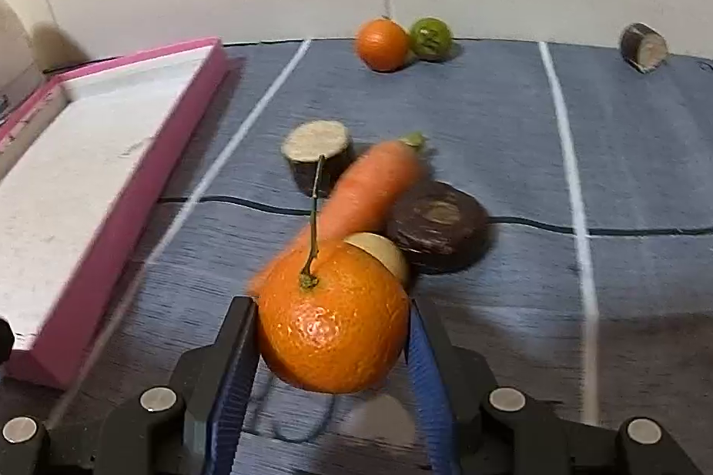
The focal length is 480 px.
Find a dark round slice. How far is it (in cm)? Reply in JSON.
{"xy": [441, 230], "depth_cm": 18.2}
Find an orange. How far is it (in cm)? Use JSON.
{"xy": [334, 335], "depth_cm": 10.0}
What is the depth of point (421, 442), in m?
0.14
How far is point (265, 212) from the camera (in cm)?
23.7
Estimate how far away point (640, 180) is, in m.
0.21
